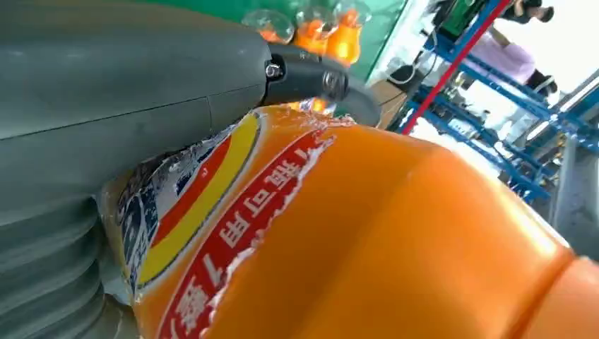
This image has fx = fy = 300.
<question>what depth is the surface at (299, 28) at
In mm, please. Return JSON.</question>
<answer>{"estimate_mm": 441}</answer>
